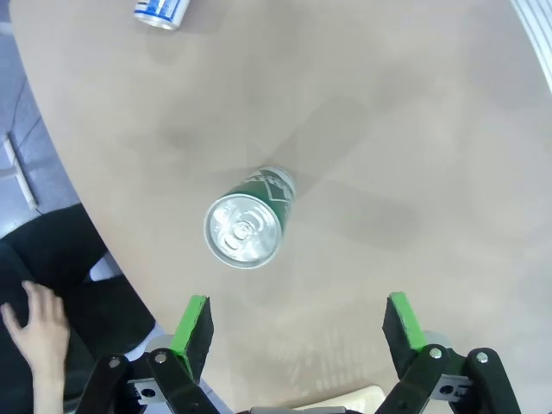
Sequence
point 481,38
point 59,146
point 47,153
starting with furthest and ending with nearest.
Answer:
point 47,153 > point 59,146 > point 481,38

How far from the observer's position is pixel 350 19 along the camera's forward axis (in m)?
0.263

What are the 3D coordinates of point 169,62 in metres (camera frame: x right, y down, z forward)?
(-0.114, -0.162, 0.299)

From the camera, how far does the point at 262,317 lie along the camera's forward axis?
37.1 cm

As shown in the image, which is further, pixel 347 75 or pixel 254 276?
pixel 254 276

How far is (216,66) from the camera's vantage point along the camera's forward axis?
0.295m

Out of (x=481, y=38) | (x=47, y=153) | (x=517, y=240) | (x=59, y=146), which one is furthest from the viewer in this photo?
(x=47, y=153)

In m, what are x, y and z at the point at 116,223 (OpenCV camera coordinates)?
(-0.201, 0.014, 0.364)

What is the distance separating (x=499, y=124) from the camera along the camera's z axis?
10.53 inches

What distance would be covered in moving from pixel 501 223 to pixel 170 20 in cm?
42.0

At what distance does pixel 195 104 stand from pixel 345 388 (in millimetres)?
416

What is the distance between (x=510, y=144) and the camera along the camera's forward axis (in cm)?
27.1

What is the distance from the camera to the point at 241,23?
0.279 meters

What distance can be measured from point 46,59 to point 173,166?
265 mm

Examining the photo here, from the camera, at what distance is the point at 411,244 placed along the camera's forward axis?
1.048 feet

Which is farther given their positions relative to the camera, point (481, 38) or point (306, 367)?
point (306, 367)

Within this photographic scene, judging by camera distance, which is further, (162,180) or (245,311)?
(245,311)

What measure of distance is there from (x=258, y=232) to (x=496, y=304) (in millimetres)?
341

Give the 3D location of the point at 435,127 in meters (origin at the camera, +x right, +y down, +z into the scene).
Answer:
(0.163, -0.087, 0.281)

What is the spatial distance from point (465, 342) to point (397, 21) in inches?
15.91

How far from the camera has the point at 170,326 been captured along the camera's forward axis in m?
0.398

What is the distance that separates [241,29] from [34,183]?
1757 mm

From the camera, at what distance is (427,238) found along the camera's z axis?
1.034 feet
